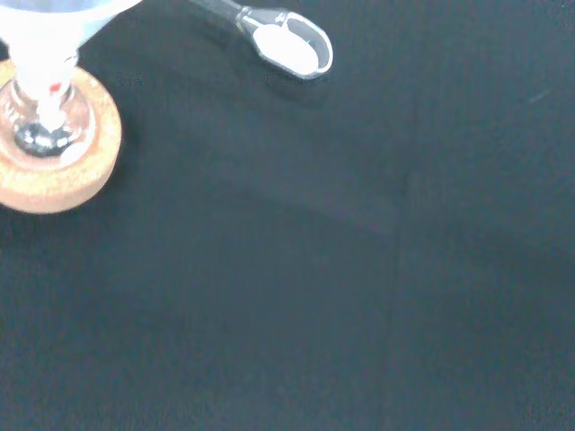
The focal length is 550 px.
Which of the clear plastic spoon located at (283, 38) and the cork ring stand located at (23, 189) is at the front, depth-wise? the cork ring stand
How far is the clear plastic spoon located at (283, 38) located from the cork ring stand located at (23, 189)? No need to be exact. about 8 inches
